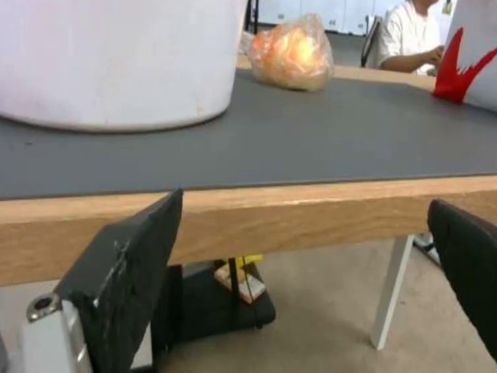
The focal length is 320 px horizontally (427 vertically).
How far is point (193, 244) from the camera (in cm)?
16.7
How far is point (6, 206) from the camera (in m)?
0.14
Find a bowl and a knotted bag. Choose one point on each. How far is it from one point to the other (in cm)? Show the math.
Bowl: at (105, 44), depth ~ 18.6 cm
Knotted bag: at (293, 53), depth ~ 40.6 cm
Offset in the image plane ~ 14.3 cm
Depth offset = 40.6 - 18.6 = 22.0 cm
Straight-line distance = sqrt(offset in the image plane**2 + depth offset**2) = sqrt(14.3**2 + 22.0**2) = 26.2 cm
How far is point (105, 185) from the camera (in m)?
0.16
